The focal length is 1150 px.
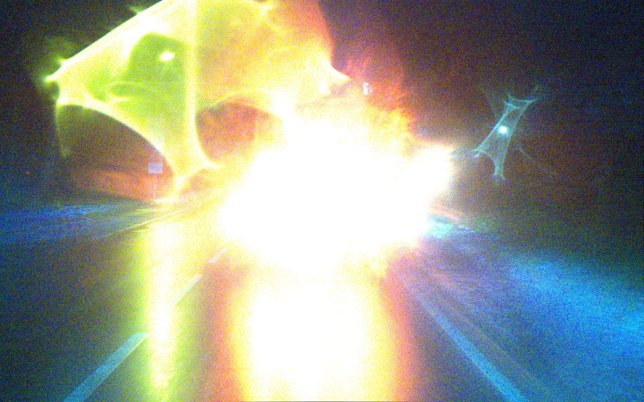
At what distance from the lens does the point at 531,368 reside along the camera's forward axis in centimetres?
896

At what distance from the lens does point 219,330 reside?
11.1 meters

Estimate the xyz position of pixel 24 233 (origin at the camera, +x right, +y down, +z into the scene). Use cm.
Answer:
(-654, 81, 2544)

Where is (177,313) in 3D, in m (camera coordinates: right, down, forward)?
(-1.54, 1.26, 12.44)

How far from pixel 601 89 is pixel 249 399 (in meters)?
34.4

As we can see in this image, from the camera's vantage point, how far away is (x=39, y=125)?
54.0 m

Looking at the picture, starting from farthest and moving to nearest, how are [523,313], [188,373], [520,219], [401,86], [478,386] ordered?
1. [401,86]
2. [520,219]
3. [523,313]
4. [188,373]
5. [478,386]

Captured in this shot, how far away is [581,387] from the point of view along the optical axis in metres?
8.02

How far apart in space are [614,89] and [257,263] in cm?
2540

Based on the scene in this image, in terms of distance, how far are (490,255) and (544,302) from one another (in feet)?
23.0

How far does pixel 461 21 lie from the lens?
70241mm

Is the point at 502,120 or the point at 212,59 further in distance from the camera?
the point at 212,59

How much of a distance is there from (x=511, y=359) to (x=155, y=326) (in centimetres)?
379

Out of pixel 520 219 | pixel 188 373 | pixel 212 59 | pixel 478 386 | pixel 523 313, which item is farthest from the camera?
pixel 212 59

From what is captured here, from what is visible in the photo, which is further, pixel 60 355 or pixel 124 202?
pixel 124 202

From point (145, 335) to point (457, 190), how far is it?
36.4 metres

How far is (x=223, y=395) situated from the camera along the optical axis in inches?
316

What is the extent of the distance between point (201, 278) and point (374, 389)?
8.23m

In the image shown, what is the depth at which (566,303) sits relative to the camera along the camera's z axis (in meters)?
13.4

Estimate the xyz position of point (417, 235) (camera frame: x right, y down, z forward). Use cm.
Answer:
(396, 154, 4660)

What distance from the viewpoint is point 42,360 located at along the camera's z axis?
9.41 metres

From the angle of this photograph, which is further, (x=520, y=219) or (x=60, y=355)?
(x=520, y=219)

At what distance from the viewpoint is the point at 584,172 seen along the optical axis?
131 ft
